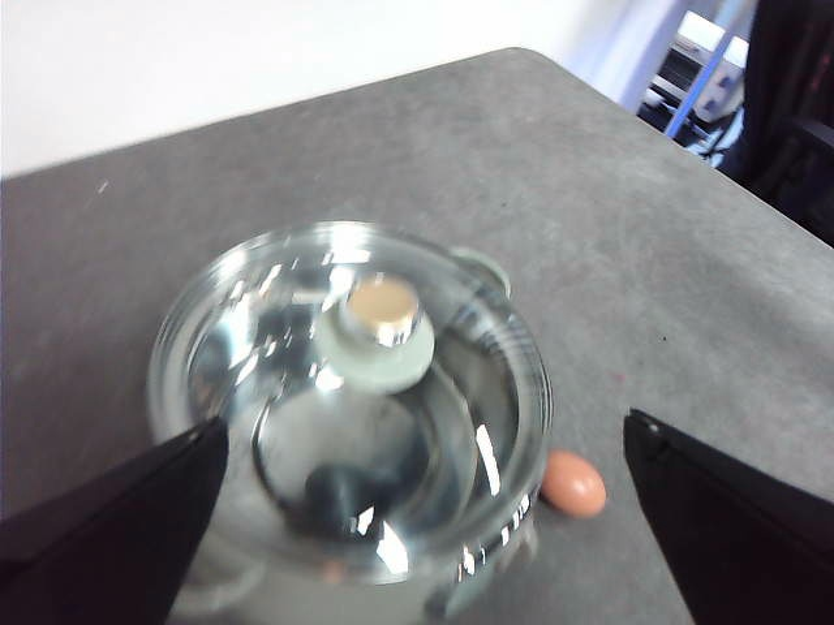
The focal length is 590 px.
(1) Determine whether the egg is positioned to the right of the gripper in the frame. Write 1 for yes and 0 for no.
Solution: 1
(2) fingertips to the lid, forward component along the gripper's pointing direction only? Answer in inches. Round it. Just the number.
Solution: 7
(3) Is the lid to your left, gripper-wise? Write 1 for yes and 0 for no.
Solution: 1
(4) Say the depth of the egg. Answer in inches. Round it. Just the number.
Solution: 18
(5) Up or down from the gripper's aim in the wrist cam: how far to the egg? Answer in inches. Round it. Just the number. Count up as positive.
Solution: -8
